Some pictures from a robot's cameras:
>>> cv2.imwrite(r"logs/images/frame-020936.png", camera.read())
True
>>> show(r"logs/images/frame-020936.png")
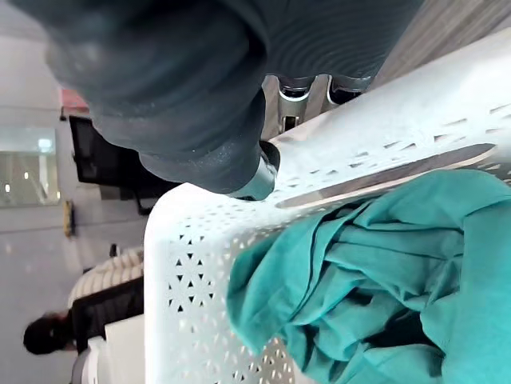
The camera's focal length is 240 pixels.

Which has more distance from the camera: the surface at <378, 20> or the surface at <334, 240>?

surface at <334, 240>

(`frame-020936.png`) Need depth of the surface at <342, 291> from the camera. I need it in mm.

169

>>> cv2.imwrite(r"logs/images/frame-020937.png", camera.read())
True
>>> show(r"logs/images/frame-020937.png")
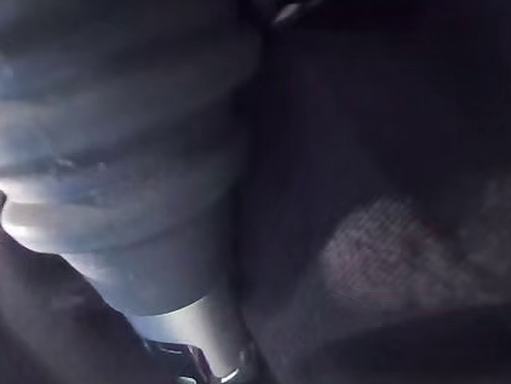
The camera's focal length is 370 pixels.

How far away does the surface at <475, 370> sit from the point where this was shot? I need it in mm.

65

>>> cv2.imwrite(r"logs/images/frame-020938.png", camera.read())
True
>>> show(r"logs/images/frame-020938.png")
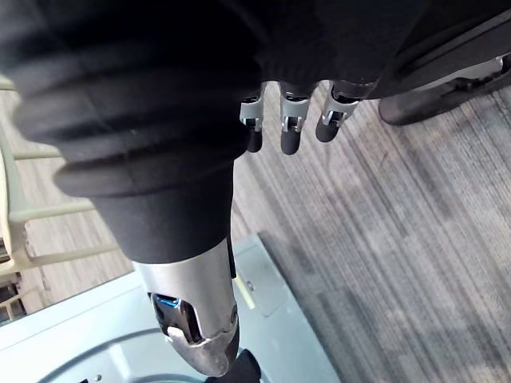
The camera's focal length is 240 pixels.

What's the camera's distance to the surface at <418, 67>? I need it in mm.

147

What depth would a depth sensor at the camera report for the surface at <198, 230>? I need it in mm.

67

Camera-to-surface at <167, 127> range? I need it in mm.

52

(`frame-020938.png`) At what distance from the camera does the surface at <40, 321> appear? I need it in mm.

301

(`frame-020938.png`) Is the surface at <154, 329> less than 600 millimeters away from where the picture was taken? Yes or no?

yes

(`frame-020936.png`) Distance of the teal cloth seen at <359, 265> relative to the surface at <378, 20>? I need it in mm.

138

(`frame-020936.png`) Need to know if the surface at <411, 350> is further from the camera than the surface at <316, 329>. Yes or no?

no

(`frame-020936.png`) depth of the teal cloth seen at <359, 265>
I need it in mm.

156

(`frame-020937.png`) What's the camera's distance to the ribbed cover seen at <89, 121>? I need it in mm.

61

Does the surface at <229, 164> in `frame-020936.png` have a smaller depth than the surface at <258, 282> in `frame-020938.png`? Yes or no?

yes

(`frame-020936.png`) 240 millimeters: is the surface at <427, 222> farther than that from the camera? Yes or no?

no

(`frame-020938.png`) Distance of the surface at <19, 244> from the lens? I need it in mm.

499

